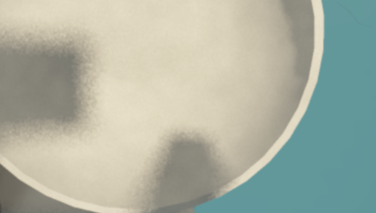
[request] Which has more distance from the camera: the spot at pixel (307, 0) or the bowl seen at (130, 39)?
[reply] The bowl seen at (130, 39).
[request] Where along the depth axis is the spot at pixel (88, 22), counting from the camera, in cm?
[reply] ~22.1 cm.
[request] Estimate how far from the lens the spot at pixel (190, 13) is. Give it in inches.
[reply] ~8.7 in.
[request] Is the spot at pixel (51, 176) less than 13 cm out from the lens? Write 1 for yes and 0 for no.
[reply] 0
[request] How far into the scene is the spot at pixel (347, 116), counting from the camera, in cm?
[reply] ~24.4 cm.
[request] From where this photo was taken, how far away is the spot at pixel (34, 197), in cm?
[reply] ~25.3 cm.
